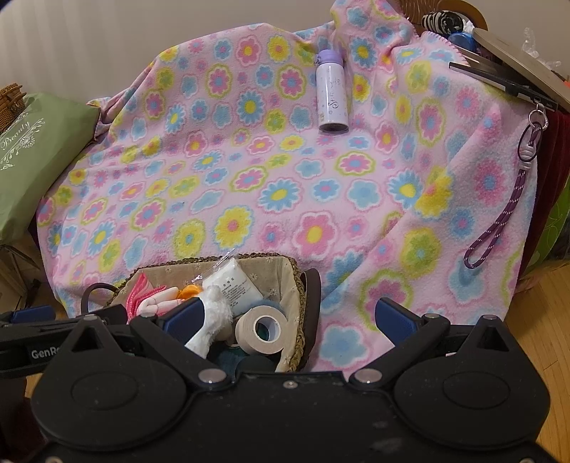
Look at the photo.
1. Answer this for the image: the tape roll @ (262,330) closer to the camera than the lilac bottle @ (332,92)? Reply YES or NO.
YES
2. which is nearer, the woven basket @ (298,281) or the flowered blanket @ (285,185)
the woven basket
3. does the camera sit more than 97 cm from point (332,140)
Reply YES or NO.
NO
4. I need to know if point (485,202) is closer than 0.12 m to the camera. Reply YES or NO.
NO
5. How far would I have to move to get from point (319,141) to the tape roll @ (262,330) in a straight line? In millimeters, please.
389 mm
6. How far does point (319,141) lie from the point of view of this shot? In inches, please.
19.9 in
